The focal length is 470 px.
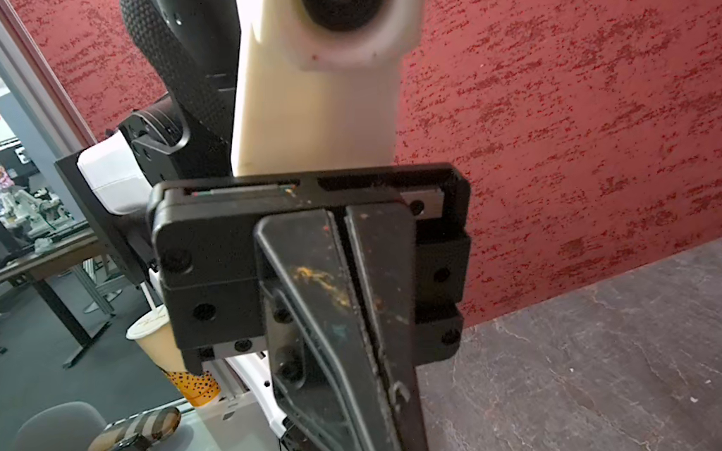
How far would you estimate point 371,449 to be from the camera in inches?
3.83

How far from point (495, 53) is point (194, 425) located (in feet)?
2.316

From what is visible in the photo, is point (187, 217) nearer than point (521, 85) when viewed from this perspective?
Yes

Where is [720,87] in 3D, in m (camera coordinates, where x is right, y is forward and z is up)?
(0.494, 0.625, 0.177)

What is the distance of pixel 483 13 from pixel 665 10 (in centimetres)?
23.5

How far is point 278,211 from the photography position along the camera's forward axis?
13.7 centimetres

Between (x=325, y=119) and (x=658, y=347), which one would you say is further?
(x=658, y=347)

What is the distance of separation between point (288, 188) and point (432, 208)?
5.0cm

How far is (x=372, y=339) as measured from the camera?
0.117 meters

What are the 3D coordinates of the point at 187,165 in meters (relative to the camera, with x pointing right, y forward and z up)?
(-0.083, 0.249, 0.026)

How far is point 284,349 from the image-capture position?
0.149 metres

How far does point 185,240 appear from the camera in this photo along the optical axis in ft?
0.447

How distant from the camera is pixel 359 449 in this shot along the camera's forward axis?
0.335 ft

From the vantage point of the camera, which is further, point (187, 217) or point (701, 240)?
point (701, 240)

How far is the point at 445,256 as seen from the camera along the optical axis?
0.169 meters

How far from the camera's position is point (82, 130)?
697 millimetres

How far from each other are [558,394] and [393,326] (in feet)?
1.605

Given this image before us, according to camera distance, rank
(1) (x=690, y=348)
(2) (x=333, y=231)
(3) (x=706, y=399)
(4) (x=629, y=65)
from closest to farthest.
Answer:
1. (2) (x=333, y=231)
2. (3) (x=706, y=399)
3. (1) (x=690, y=348)
4. (4) (x=629, y=65)

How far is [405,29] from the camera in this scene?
0.371ft

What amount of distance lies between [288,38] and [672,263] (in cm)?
70.7

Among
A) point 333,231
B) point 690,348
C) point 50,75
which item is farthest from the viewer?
point 50,75

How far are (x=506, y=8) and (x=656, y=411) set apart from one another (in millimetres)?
481

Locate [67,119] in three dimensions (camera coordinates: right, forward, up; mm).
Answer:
(-377, 687, 123)
